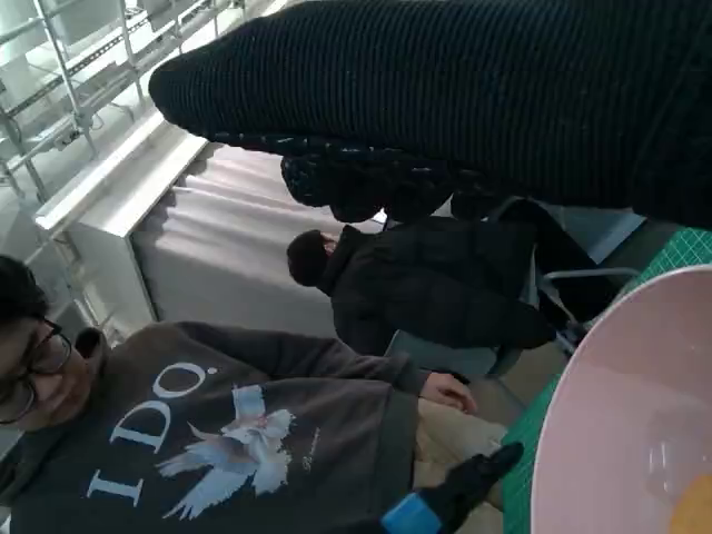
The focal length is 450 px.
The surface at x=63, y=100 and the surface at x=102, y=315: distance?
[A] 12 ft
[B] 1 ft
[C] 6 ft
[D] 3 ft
[C] 6 ft
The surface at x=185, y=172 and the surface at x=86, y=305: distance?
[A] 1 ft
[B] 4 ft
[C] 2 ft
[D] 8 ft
[B] 4 ft
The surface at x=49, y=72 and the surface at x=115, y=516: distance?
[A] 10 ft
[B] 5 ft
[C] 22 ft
[A] 10 ft
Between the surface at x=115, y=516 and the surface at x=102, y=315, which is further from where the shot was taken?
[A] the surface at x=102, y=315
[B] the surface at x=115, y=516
[A] the surface at x=102, y=315
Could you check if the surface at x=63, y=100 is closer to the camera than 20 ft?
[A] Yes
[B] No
[A] Yes
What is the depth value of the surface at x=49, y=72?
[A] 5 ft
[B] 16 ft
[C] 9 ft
[C] 9 ft
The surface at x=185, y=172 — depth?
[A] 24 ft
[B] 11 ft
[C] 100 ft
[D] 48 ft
[B] 11 ft
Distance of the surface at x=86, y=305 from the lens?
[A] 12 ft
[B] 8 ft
[A] 12 ft
